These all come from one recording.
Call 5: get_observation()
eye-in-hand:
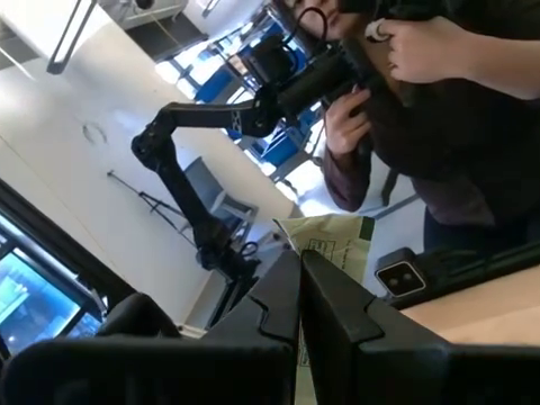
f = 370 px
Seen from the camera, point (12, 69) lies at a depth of 3.10 m.
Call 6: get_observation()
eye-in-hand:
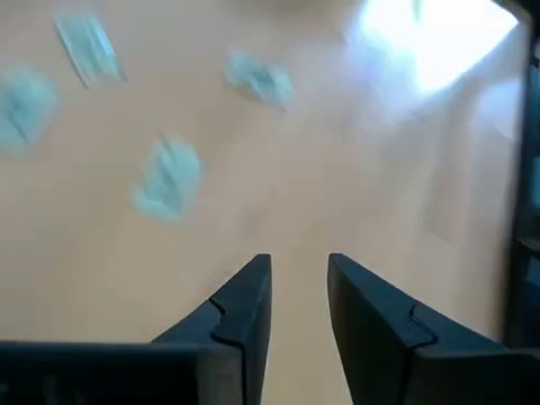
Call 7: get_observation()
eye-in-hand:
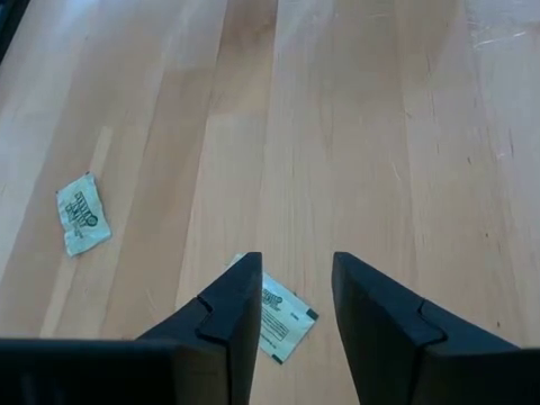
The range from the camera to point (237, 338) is 0.07 m.
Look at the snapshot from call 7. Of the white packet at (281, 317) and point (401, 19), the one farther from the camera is point (401, 19).
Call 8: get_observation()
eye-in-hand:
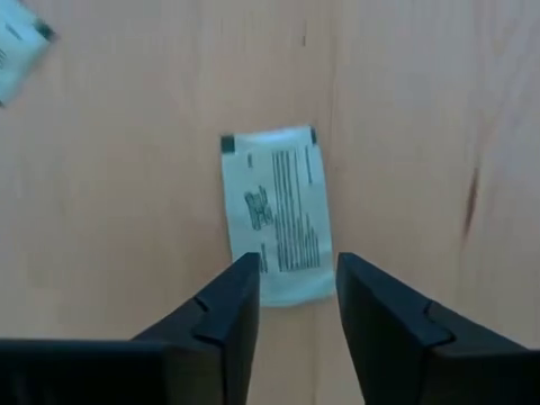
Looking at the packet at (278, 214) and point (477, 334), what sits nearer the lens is point (477, 334).
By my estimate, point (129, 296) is 0.13 m from the camera.
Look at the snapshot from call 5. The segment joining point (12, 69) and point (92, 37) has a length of 0.81 m.
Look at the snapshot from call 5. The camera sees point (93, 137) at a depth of 3.30 m.
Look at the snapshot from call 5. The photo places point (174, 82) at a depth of 3.84 m.
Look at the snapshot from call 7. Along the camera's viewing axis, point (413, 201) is 0.22 m out.
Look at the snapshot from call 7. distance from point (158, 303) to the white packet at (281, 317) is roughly 0.08 m
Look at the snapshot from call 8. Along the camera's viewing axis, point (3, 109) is 0.13 m out.
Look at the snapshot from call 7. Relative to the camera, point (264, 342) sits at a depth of 0.20 m.
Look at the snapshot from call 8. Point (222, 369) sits 0.06 m from the camera.
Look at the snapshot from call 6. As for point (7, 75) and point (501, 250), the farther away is point (501, 250).
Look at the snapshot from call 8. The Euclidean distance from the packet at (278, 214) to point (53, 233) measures 0.08 m.
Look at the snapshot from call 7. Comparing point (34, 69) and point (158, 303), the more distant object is point (34, 69).
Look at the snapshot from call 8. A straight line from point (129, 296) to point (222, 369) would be 0.08 m long.
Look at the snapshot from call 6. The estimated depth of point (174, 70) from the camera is 0.32 m.
